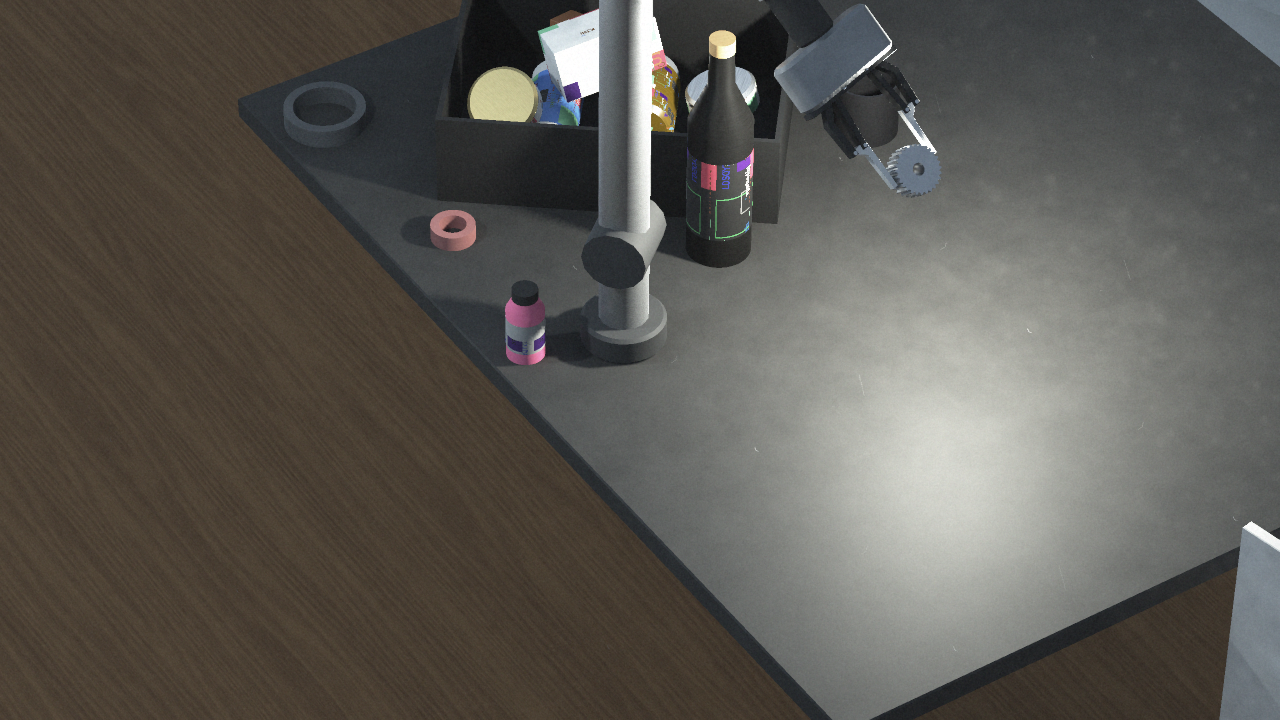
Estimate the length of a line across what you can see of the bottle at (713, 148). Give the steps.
Physical size: about 7.5 cm
Opposite edges: (687, 148), (753, 149)
Size in pixels = sqrt((753 - 687)^2 + (149 - 148)^2) = 66 px
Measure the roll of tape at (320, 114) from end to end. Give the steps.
Physical size: about 9.6 cm
Opposite edges: (284, 116), (365, 112)
Size in pixels = sqrt((365 - 284)^2 + (116 - 112)^2) = 81 px
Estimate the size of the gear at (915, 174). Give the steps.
Physical size: about 5.5 cm
Opposite edges: (906, 146), (923, 194)
Size in pixels = sqrt((923 - 906)^2 + (194 - 146)^2) = 51 px
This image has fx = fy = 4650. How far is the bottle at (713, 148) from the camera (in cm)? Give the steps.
Distance from the camera = focal length * physical size / size in pixels = 4650 * 7.5 / 66 = 528.4 cm
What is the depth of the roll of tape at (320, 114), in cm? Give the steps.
Distance from the camera = focal length * physical size / size in pixels = 4650 * 9.6 / 81 = 551.1 cm
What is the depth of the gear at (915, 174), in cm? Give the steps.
Distance from the camera = focal length * physical size / size in pixels = 4650 * 5.5 / 51 = 501.5 cm
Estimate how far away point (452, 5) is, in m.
7.345
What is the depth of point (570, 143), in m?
5.381
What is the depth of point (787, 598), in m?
4.948
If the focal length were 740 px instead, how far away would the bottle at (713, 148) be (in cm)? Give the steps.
Distance from the camera = focal length * physical size / size in pixels = 740 * 7.5 / 66 = 84.1 cm
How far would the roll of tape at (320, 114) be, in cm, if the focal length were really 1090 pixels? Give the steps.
Distance from the camera = focal length * physical size / size in pixels = 1090 * 9.6 / 81 = 129.2 cm
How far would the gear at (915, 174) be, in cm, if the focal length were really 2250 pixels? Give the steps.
Distance from the camera = focal length * physical size / size in pixels = 2250 * 5.5 / 51 = 242.6 cm
